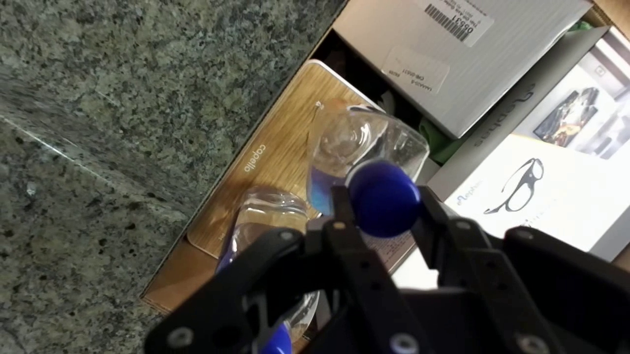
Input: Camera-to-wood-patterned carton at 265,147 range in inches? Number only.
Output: 12.7
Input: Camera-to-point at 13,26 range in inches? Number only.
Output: 16.7
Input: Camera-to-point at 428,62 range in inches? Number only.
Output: 11.6
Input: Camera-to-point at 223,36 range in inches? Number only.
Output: 17.7
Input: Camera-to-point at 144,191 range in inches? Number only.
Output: 15.2
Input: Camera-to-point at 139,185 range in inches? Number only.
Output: 15.3
